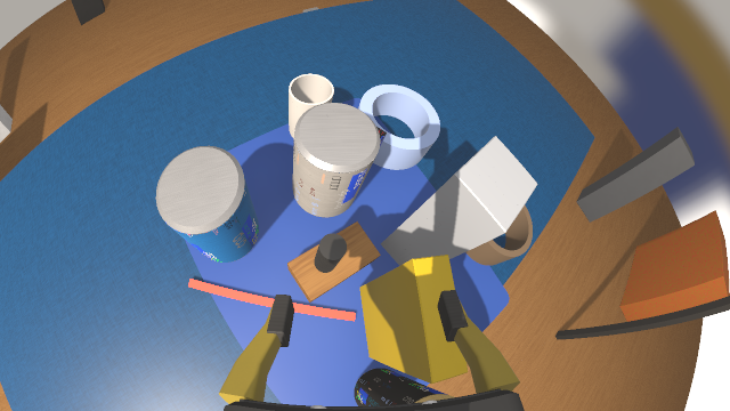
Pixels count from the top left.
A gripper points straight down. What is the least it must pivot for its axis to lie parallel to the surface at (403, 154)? Around 1 degree
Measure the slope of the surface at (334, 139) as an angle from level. Around 0 degrees
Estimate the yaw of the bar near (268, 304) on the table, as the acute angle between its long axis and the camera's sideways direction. Around 7 degrees
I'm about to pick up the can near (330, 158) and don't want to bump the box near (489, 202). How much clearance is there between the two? Around 2 in
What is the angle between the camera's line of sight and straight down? Around 27 degrees
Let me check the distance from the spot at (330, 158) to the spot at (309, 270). Around 4 in
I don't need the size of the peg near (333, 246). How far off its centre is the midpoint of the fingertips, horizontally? Around 2 in
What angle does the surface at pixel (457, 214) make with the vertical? Around 0 degrees
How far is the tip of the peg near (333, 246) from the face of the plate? Around 2 in
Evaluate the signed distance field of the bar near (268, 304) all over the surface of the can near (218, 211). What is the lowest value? Around 1 in
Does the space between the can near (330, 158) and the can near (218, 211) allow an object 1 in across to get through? Yes
